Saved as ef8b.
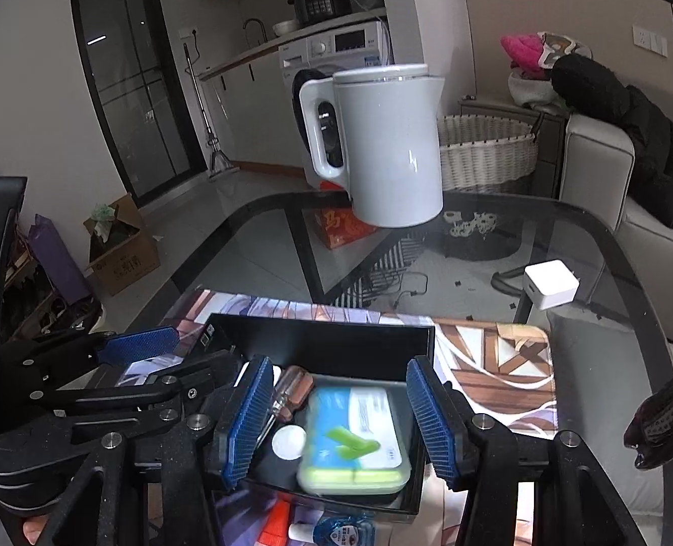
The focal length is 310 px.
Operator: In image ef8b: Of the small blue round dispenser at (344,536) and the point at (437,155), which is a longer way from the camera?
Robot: point at (437,155)
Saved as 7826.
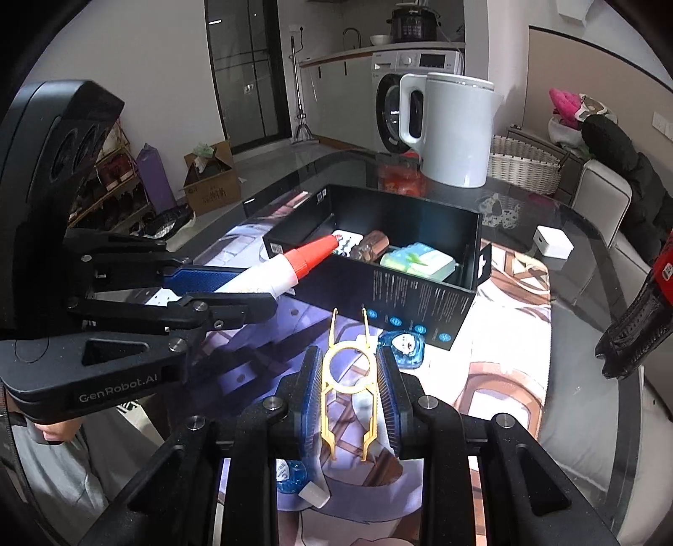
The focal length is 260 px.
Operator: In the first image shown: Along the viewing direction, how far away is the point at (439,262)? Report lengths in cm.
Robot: 98.8
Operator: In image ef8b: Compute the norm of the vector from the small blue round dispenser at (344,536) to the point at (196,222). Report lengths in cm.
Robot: 188.0
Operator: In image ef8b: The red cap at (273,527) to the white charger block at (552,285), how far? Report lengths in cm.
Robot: 32.8
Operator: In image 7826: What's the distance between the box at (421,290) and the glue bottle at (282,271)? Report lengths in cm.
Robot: 9.3
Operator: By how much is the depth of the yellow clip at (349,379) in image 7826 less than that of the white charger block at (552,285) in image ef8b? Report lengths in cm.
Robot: 6.6
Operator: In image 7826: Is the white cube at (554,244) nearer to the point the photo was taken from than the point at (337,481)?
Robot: no
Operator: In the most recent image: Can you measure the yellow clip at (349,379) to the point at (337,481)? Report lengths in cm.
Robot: 8.3
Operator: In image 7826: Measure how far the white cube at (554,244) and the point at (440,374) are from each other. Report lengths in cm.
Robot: 27.1
